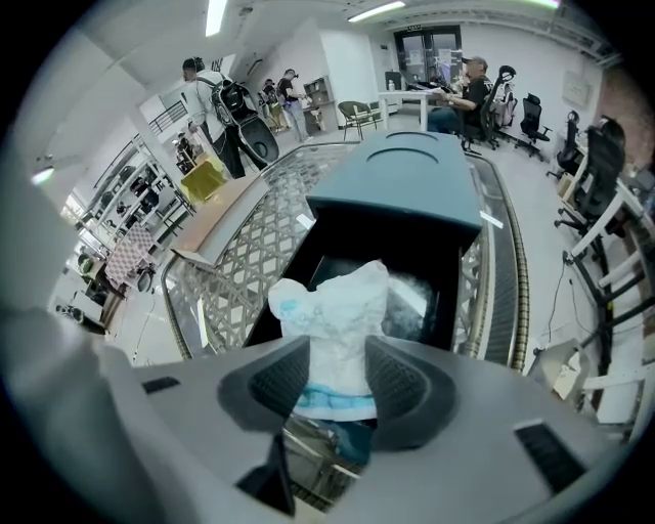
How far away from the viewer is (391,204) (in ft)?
0.361

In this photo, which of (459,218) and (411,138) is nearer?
(459,218)

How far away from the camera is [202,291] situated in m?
0.211

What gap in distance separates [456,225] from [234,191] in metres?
0.362

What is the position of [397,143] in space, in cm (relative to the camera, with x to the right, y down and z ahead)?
(9.1, -16.3, 17.5)

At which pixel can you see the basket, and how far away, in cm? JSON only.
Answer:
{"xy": [399, 184], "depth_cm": 12.2}

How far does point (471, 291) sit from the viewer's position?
0.421ft

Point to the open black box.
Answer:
(348, 221)

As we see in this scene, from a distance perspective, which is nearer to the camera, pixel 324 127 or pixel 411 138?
pixel 411 138

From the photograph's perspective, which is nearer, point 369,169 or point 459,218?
point 459,218

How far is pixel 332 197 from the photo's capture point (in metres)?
0.131

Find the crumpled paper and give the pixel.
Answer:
(338, 307)

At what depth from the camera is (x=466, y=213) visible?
0.090 metres

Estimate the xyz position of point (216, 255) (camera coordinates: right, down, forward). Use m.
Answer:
(-0.199, -0.008, 0.227)

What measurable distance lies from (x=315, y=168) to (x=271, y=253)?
27.5 centimetres

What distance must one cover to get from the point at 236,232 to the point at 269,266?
0.409 ft

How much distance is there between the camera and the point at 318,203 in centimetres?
14.0

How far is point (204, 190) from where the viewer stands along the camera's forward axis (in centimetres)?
176.8

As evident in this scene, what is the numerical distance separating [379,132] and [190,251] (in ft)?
1.245

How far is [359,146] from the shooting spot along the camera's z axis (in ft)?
0.627
